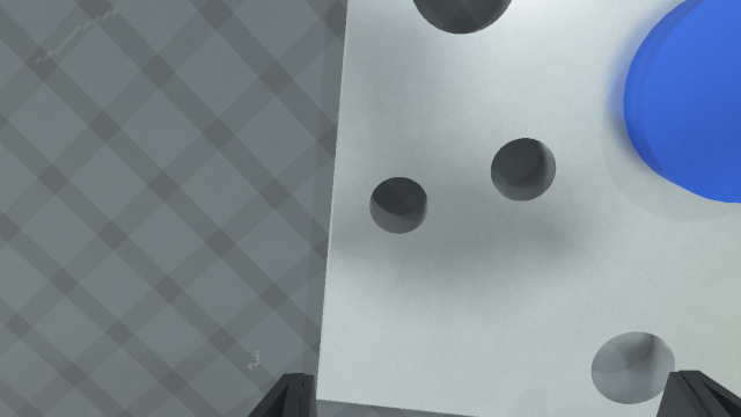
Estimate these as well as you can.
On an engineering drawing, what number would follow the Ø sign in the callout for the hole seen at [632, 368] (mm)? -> 17 mm
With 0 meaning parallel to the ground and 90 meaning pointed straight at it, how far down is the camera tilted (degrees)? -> 74°
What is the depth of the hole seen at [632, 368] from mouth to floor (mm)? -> 12 mm
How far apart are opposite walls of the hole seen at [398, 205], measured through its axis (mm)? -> 12 mm
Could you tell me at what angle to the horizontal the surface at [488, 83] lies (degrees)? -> 0°
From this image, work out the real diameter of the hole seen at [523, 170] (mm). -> 12 mm
